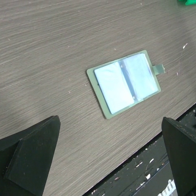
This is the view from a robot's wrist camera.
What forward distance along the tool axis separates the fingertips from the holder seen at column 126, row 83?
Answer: Estimated 18.0 centimeters.
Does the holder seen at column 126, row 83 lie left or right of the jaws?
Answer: It's right for the holder seen at column 126, row 83.
